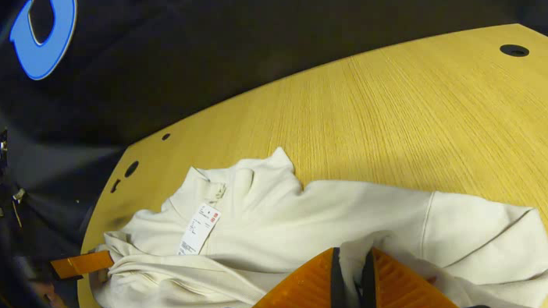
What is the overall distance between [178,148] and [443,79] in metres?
0.500

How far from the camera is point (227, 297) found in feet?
0.612

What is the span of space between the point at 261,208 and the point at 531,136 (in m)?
0.304

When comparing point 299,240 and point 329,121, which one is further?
point 329,121

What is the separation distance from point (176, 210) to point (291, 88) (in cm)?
30.7

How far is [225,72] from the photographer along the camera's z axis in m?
0.487

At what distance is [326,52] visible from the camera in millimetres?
439

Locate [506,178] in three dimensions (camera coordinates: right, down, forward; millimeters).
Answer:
(202, 29, 151)

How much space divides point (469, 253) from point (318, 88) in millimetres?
358

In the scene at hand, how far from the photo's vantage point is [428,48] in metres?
0.353

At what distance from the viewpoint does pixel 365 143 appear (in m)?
0.274

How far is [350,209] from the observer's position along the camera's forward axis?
0.206 meters

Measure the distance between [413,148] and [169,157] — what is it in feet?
1.461

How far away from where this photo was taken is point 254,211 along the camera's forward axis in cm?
25.9

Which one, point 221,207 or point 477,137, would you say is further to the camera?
point 221,207

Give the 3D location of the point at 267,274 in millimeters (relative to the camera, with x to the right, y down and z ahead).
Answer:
(-13, 115, 191)

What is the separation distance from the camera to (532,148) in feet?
0.479

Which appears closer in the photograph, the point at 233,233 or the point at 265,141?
the point at 233,233

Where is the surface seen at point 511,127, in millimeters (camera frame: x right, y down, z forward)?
(249, -31, 176)

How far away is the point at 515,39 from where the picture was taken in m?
0.259

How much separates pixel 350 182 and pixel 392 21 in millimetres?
372
